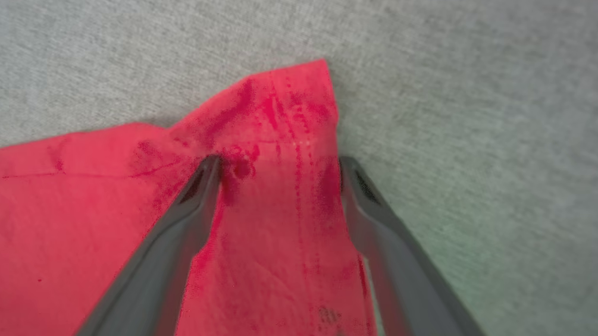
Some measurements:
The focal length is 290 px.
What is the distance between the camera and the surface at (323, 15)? Close to 8.7 cm.
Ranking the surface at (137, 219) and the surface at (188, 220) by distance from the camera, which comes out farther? Looks like the surface at (137, 219).
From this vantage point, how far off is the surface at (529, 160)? Around 8.9 cm.
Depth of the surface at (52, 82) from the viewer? 10.1 cm from the camera.
